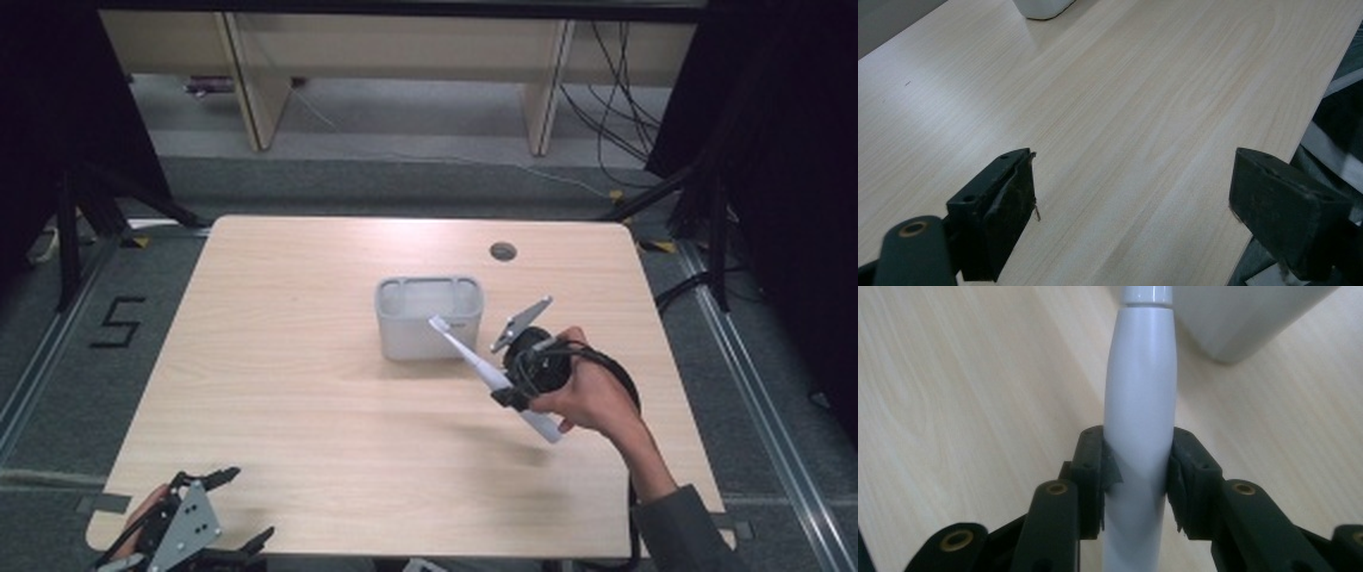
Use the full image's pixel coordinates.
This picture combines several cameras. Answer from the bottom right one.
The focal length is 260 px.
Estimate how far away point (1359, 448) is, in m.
0.199
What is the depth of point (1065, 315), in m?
0.212
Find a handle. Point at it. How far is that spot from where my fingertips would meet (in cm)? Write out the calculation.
Where the fingertips would meet: at (1130, 444), depth ~ 11.2 cm
Handle: at (1138, 434), depth ~ 8.4 cm
Forward = object depth - fingertip depth = 8.4 - 11.2 = -2.8 cm
Right of the fingertips ~ 0.0 cm
Down from the fingertips ~ -0.5 cm
Distance = sqrt(forward**2 + right**2 + down**2) = sqrt((-2.8)**2 + 0.0**2 + (-0.5)**2) = 2.8 cm
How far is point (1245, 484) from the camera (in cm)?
7.1
